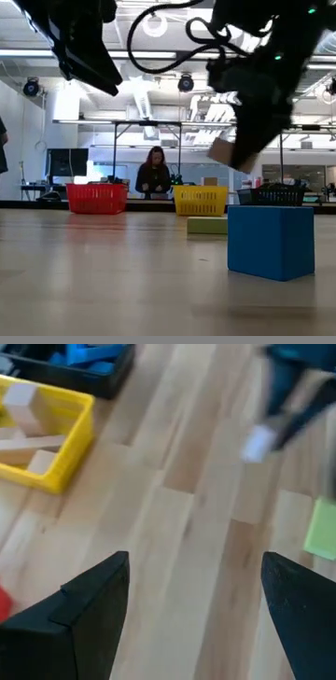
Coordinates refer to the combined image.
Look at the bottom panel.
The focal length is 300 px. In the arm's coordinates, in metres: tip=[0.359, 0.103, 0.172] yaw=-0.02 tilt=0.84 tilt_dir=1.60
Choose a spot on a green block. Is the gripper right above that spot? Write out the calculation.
Green block: at (328, 527)
Spot straight below the gripper: (198, 632)
Error right in the picture ≈ 0.132 m
Error up in the picture ≈ 0.096 m
Picture right, in the arm's axes = (cos(yaw), sin(yaw)) = (cos(-0.02), sin(-0.02)) = (1.000, -0.020)
Picture up, in the arm's axes = (-sin(yaw), cos(yaw)) = (0.020, 1.000)
Move = error right × picture right + error up × picture up = 0.132 × (1.000, -0.020) + 0.096 × (0.020, 1.000) = (0.134, 0.093) m
Target = tip + move = (0.359, 0.103) + (0.134, 0.093) = (0.493, 0.196) m
Length of the move = √(0.134² + 0.093²) = 0.163 m
Lined up (within 0.02 m)? 0.163 ≥ 0.02, so no
